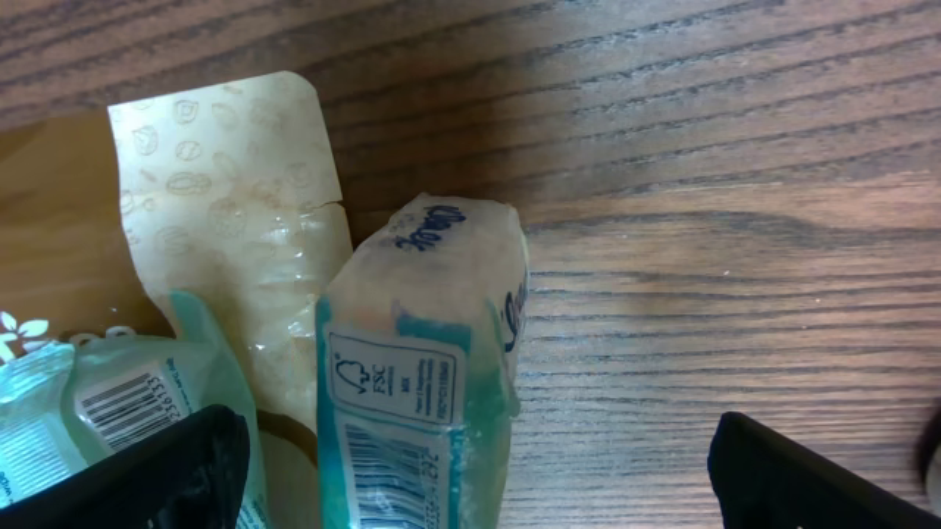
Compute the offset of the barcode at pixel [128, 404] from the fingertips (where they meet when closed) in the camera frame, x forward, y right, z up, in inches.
[-0.1, -2.6, 0.3]
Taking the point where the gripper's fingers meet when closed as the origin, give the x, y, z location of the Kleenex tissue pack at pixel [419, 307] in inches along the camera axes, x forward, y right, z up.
[-1.4, -0.2, 1.1]
